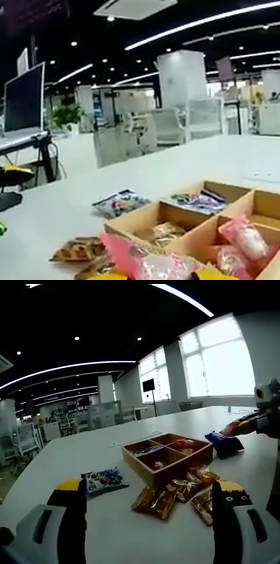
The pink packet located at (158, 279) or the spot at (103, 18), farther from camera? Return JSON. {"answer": "spot at (103, 18)"}
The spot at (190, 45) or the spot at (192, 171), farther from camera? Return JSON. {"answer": "spot at (190, 45)"}
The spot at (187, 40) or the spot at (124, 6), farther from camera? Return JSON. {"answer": "spot at (187, 40)"}
